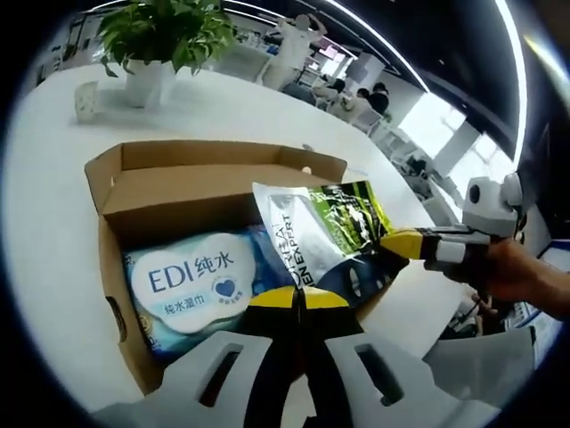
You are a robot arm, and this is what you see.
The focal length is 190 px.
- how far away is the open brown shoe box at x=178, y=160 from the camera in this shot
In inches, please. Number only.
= 9.4
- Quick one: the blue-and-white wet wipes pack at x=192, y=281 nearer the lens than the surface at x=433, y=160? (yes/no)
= yes
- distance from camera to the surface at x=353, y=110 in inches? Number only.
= 113.3
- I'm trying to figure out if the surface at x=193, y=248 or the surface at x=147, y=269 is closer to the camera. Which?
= surface at x=147, y=269
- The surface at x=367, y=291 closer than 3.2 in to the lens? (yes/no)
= no
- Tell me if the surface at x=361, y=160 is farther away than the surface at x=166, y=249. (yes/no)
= yes
